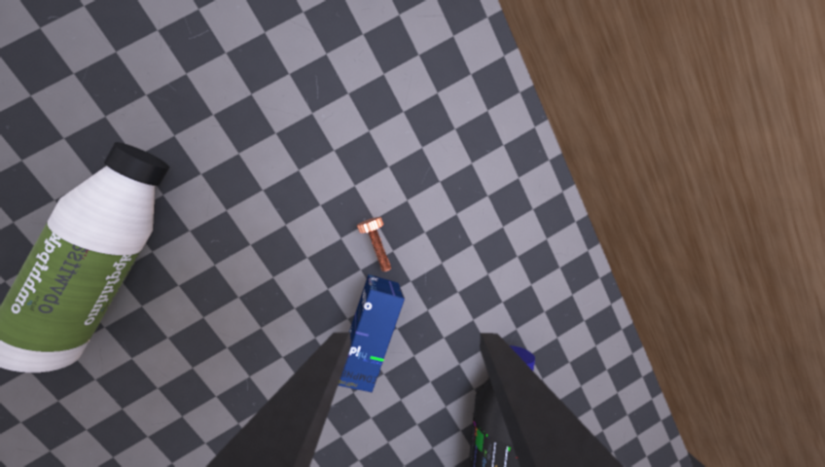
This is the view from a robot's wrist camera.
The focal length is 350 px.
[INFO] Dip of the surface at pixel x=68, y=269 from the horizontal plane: 14°
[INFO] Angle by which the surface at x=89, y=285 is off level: 44°
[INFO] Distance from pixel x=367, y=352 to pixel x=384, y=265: 65 millimetres
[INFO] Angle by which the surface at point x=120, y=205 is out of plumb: 53°
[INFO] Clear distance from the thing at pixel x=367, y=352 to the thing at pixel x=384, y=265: 8 millimetres
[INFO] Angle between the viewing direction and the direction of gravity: 14°
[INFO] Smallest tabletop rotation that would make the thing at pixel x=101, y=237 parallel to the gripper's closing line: 57°
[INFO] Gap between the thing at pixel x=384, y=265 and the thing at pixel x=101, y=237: 128 millimetres
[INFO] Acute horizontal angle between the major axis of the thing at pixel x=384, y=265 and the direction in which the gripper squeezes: 71°
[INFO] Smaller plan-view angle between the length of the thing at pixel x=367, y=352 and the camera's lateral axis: 71°
